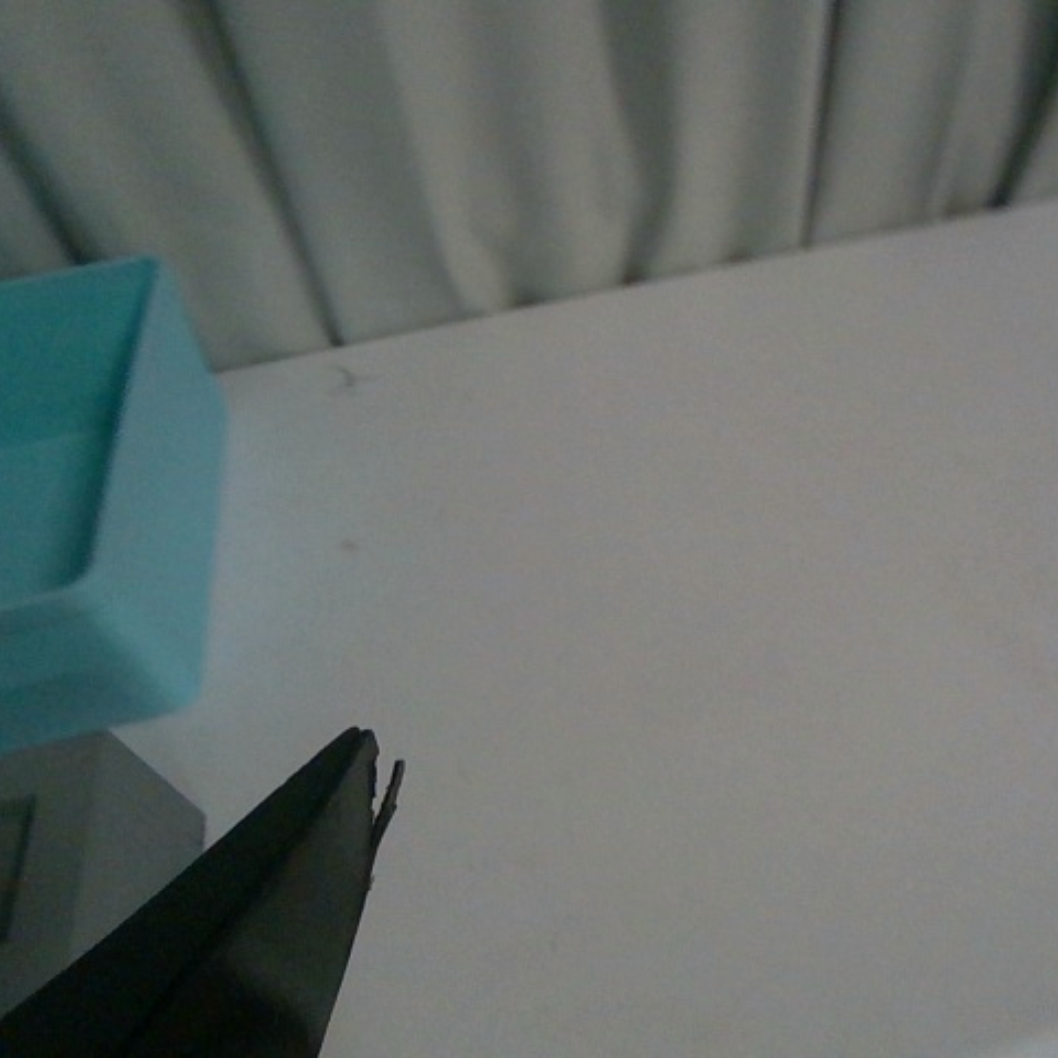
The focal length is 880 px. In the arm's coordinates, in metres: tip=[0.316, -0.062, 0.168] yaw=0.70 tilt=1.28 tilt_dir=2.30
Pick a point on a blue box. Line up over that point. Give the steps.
Blue box: pixel (131, 596)
Spot straight below the gripper: below the image
Offset right in the image ≈ -0.224 m
Offset up in the image ≈ 0.170 m
Image right, in the arm's axes = (cos(yaw), sin(yaw)) = (cos(0.70), sin(0.70)) = (0.765, 0.644)
Image up, in the arm's axes = (-sin(yaw), cos(yaw)) = (-0.644, 0.765)
Move = offset right * image right + offset up * image up = -0.224 * (0.765, 0.644) + 0.170 * (-0.644, 0.765) = (-0.281, -0.014) m
Goal = tip + move = (0.316, -0.062) + (-0.281, -0.014) = (0.035, -0.076) m
Length of the move = sqrt((-0.281)^2 + (-0.014)^2) = 0.281 m
Already lined up (within 0.02 m)? 0.281 >= 0.02, so no
